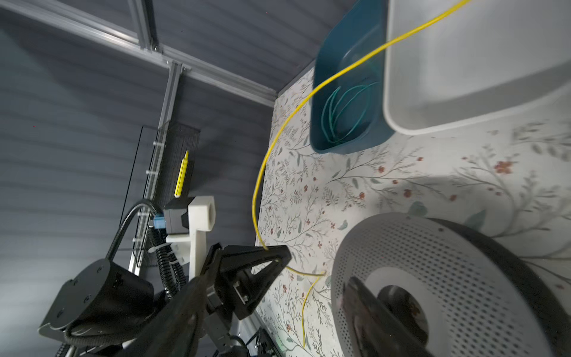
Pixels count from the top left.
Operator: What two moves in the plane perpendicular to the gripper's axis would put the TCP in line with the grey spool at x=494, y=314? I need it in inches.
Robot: 6.4 inches right and 2.5 inches down.
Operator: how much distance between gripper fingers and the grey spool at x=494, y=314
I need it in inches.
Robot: 7.0 inches.
